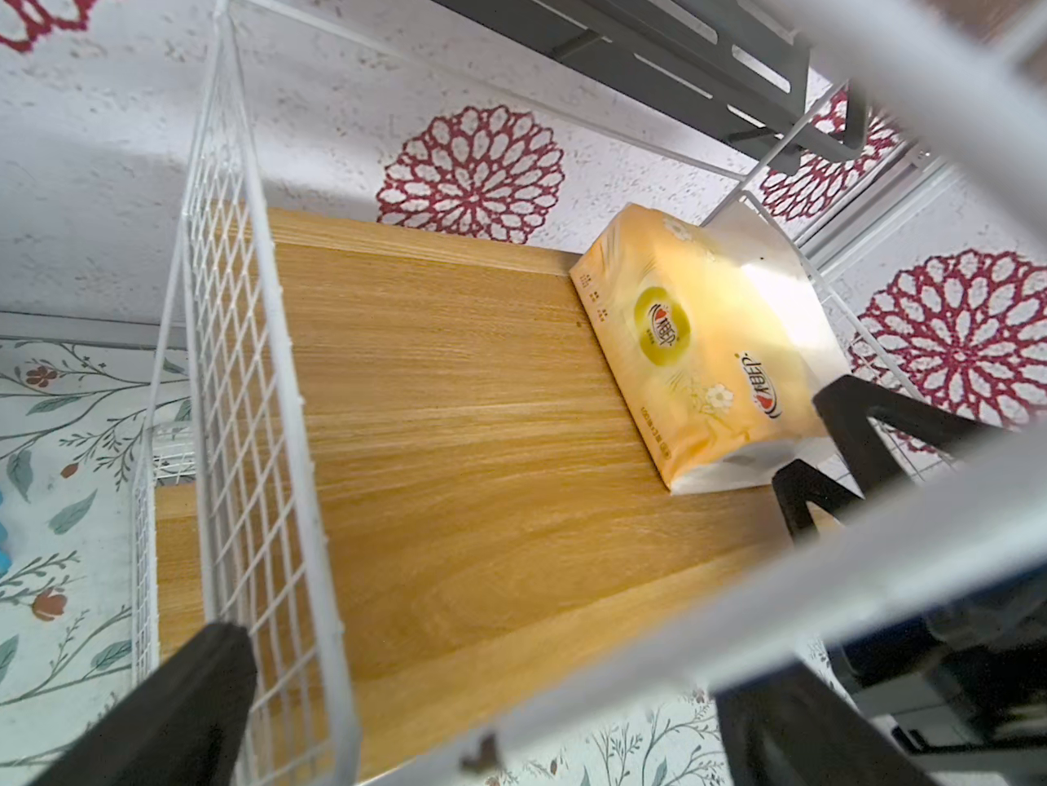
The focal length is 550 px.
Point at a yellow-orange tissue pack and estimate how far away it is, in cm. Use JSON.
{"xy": [715, 382], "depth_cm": 22.1}
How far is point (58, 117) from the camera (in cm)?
33.1
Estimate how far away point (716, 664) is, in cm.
5.8
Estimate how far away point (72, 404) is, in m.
0.380
